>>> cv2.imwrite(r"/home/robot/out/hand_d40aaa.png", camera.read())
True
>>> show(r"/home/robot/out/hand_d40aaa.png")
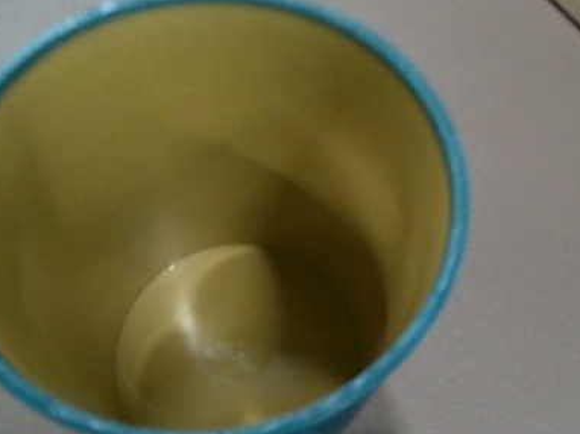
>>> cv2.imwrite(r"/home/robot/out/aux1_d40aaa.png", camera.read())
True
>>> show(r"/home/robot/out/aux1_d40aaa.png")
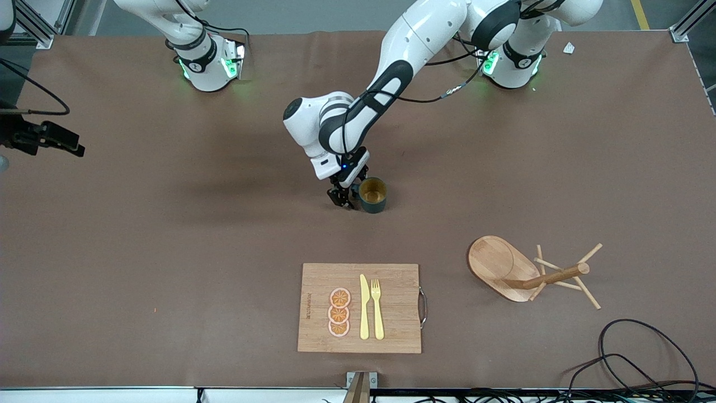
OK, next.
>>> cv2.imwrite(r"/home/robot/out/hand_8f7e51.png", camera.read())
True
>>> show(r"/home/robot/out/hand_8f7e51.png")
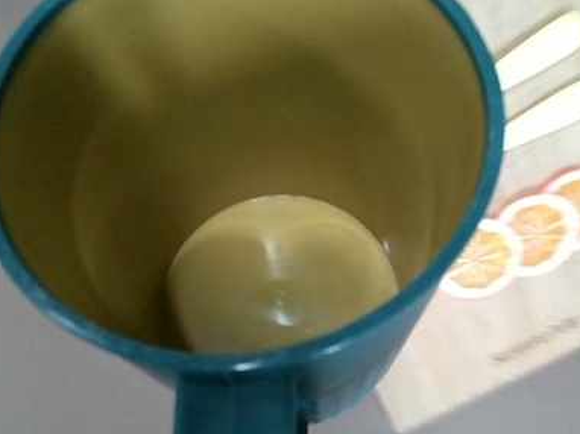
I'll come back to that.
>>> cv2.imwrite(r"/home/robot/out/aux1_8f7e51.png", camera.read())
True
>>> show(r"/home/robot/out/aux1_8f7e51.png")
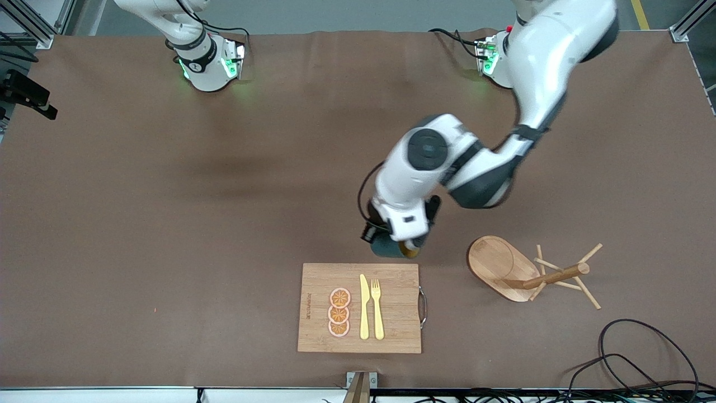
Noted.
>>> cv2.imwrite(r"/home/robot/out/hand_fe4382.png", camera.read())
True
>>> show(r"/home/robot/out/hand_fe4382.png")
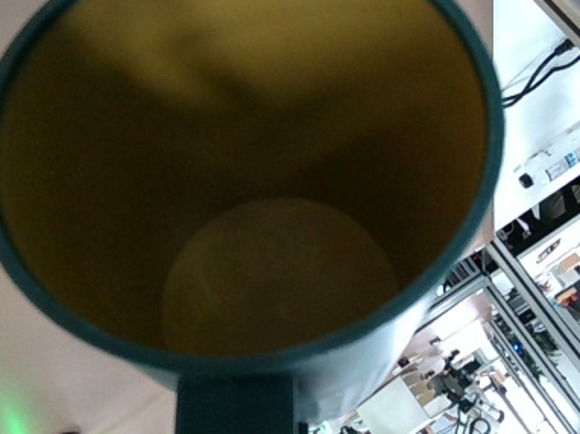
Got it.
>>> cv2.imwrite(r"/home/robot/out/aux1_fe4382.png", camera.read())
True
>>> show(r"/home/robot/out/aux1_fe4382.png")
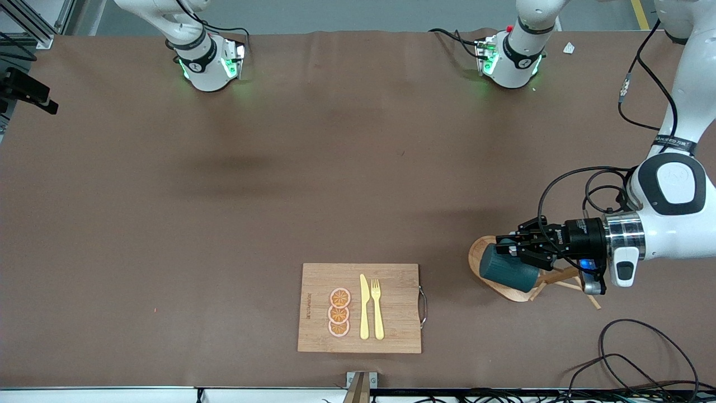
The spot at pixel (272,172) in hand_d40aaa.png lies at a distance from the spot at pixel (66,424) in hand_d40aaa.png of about 8.7 centimetres.
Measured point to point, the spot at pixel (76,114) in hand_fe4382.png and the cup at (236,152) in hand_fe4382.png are 4.7 centimetres apart.
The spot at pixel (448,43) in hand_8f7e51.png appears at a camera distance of 9.3 centimetres.
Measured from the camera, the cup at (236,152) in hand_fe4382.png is 15.1 centimetres away.
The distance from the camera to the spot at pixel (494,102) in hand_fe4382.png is 8.9 centimetres.
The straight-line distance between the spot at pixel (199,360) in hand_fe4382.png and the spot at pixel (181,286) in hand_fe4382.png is 8.4 centimetres.
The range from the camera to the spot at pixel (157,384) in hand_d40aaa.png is 17.0 centimetres.
